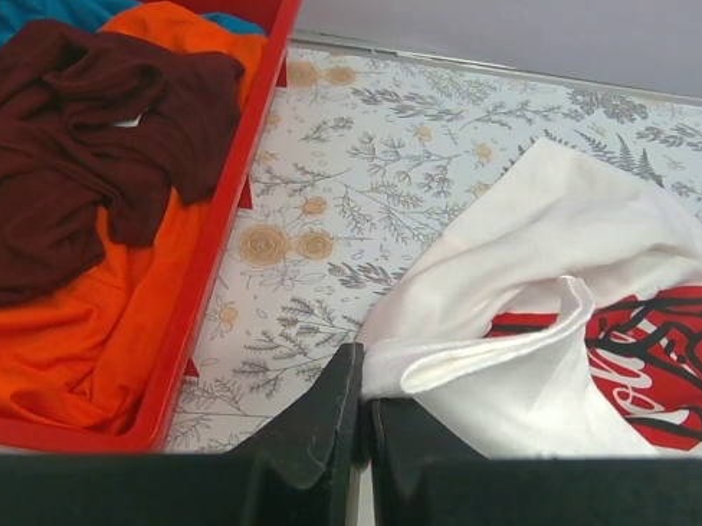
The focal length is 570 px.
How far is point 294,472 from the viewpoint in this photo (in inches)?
2.73

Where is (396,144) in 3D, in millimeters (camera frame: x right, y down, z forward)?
(41, -106, 513)

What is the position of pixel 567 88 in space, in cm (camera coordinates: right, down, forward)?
(21.8, -17.6, 56.9)

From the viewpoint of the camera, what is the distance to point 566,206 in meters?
0.465

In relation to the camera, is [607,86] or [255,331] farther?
[607,86]

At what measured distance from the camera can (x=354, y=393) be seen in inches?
4.28

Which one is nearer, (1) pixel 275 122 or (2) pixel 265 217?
(2) pixel 265 217

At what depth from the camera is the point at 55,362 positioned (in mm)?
342

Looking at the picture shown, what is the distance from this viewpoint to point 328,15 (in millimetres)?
587

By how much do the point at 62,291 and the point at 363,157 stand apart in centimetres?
26.6

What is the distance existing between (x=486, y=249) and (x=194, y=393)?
228mm

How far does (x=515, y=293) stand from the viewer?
0.386 meters

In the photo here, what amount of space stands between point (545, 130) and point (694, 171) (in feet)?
0.465

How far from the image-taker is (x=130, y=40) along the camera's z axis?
1.554 feet

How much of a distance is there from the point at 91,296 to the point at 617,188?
1.424 feet

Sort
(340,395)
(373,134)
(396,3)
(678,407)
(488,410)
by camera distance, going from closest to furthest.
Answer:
1. (340,395)
2. (488,410)
3. (678,407)
4. (373,134)
5. (396,3)

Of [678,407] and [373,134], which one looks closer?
[678,407]

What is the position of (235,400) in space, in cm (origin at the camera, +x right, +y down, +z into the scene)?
(-7.8, 9.2, 37.7)

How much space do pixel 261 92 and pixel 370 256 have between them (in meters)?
0.148

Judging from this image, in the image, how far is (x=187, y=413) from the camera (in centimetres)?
37.1

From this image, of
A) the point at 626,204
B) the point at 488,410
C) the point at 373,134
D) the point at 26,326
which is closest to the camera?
the point at 488,410

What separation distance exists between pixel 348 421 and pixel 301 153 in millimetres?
425

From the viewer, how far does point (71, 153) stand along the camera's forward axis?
1.349 feet
